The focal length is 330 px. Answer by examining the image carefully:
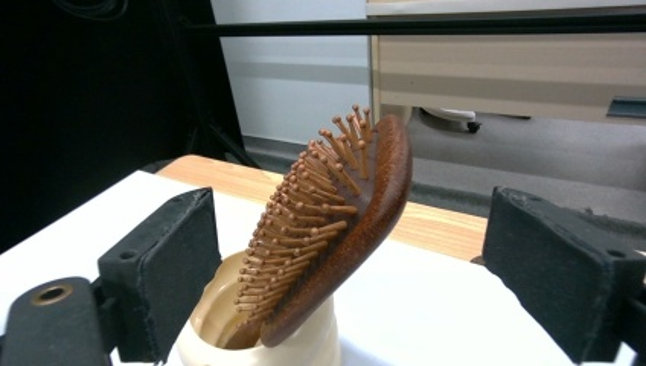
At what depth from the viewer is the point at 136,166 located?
55.49 inches

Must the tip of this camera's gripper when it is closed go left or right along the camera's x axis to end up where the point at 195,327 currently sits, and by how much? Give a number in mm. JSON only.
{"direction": "left", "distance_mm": 84}

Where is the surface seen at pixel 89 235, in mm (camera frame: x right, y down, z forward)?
(-306, 70, 432)

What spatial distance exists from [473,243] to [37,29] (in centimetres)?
139.4

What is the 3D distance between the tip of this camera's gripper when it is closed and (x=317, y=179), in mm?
24

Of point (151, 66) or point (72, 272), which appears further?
point (151, 66)

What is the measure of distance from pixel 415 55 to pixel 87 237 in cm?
118.0

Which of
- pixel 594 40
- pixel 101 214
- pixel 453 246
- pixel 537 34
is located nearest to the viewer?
pixel 453 246

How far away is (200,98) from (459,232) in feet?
4.305

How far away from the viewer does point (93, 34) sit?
1.176 metres

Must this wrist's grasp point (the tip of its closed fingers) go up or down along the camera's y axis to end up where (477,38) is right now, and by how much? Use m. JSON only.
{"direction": "up", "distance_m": 0.492}

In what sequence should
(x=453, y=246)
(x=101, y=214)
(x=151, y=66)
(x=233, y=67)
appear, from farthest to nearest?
(x=233, y=67) → (x=151, y=66) → (x=101, y=214) → (x=453, y=246)

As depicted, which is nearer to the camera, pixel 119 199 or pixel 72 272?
pixel 72 272

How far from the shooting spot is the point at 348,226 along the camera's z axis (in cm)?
12.0

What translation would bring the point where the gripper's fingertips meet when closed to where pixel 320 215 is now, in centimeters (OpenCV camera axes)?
(-0.9, 0.6, 1.6)

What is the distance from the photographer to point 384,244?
0.363 metres

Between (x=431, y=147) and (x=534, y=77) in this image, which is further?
(x=431, y=147)

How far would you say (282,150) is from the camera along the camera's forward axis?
1.780m

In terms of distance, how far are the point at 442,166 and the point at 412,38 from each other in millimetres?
606

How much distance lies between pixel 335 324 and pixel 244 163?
136.3 centimetres

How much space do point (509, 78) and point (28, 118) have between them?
5.330 ft

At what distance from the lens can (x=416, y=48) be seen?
1222 mm

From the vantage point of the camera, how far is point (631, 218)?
3.818 feet

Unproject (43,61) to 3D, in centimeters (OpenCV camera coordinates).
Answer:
(-91.6, -39.7, 108.1)

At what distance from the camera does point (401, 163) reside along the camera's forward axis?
4.69 inches

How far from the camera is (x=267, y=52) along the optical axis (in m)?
1.486

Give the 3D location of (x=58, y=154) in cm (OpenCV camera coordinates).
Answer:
(-93.7, -9.9, 116.7)
